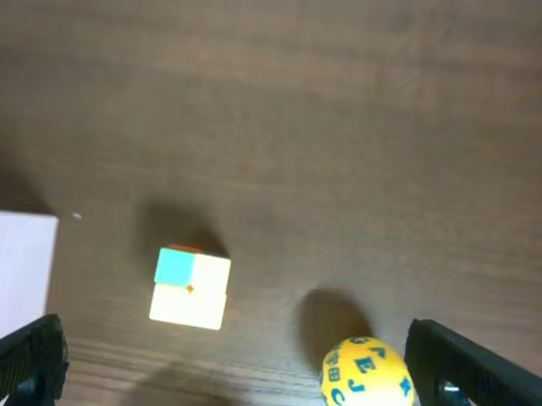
Prompt: To get my fingers lined up with the coloured puzzle cube, which way and how far do I move sideways?
A: right: 3 cm
B: left: 3 cm
Response: B

Prompt: Forward distance along the gripper's axis, fingertips to the coloured puzzle cube?
A: 29 cm
B: 7 cm
C: 14 cm
D: 3 cm
Response: C

